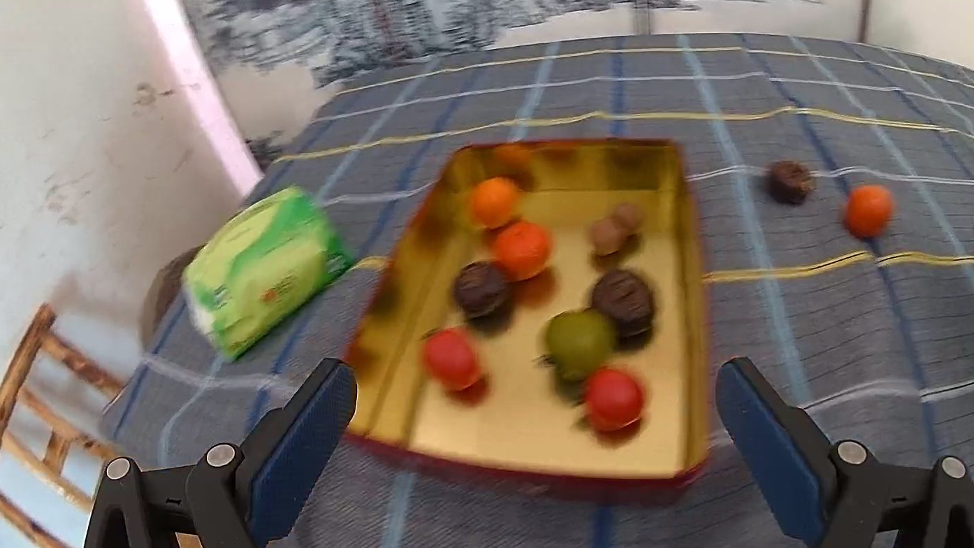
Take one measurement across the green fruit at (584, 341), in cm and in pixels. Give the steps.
Actual span ≈ 3.7 cm
Opposite edges: (549, 358), (614, 327)
Span in pixels = √((614 − 549)² + (358 − 327)²) = 72 px
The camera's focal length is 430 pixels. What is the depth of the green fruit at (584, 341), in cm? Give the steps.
Depth = focal length × actual span ÷ span in pixels = 430 × 3.7 ÷ 72 = 22.1 cm
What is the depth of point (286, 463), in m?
0.066
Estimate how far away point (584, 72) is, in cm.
54.5
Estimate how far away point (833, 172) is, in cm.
32.1
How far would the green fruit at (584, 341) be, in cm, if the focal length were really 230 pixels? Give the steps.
Depth = focal length × actual span ÷ span in pixels = 230 × 3.7 ÷ 72 = 11.8 cm
